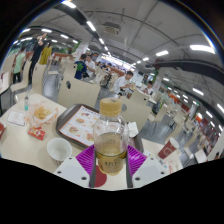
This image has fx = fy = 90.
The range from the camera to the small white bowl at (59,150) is 0.23 m.
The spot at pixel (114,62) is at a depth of 6.49 m.
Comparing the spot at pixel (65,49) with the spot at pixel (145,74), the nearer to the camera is the spot at pixel (65,49).
